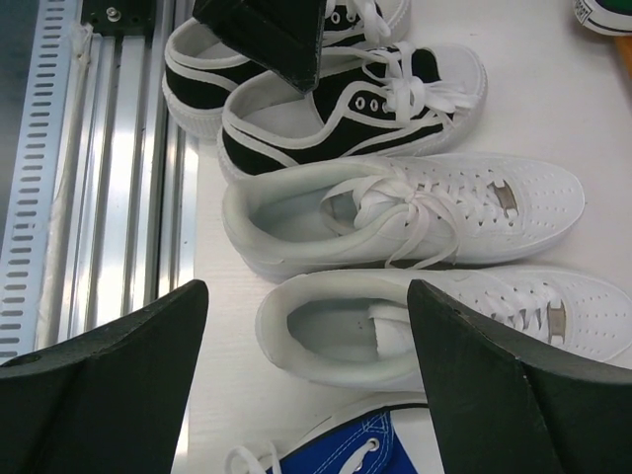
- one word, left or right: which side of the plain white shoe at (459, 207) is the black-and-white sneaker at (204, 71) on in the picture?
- Left
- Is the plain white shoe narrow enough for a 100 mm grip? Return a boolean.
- True
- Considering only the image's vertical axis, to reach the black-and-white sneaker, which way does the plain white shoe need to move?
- Up
